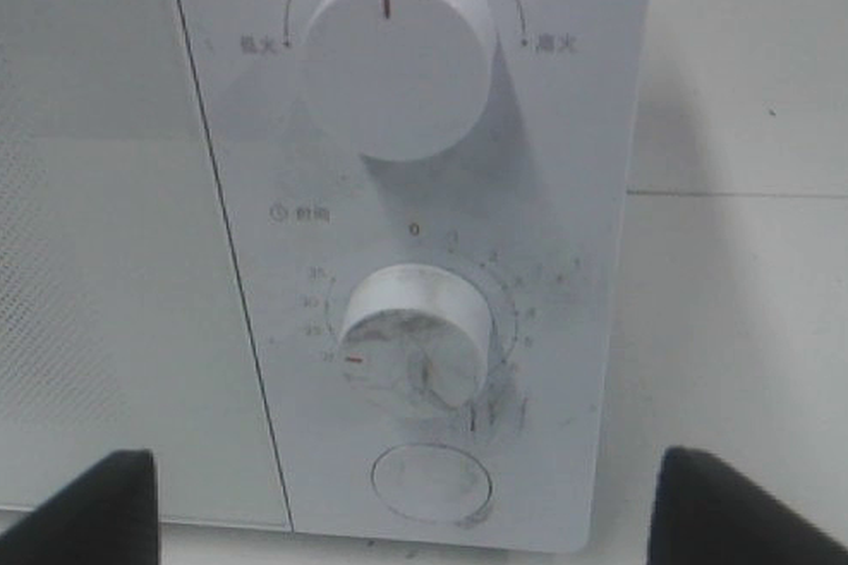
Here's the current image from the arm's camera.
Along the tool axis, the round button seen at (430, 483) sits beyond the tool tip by 11.6 cm.
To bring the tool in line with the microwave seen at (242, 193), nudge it left.
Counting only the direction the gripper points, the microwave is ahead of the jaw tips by 9.7 cm.
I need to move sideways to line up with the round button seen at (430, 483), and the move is 0.9 cm to the right.
